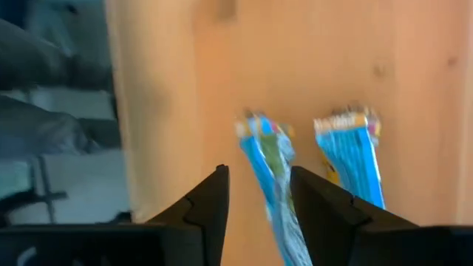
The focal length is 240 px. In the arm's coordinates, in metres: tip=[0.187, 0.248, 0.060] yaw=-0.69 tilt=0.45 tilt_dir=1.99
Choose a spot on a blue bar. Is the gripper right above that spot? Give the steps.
Blue bar: at (270, 173)
Where the gripper would land: (276, 160)
Gap right in the image ≈ -0.002 m
Gap up in the image ≈ -0.007 m
Image right, in the arm's axes = (cos(yaw), sin(yaw)) = (cos(-0.69), sin(-0.69)) = (0.771, -0.637)
Image up, in the arm's axes = (-sin(yaw), cos(yaw)) = (0.637, 0.771)
Move = gap right × image right + gap up × image up = -0.002 × (0.771, -0.637) + (-0.007) × (0.637, 0.771) = (-0.006, -0.004) m
New position = tip + move = (0.187, 0.248) + (-0.006, -0.004) = (0.181, 0.244) m
Distance to move = √((-0.006)² + (-0.004)²) = 0.007 m
Lined up (within 0.02 m)? 0.007 < 0.02, so yes
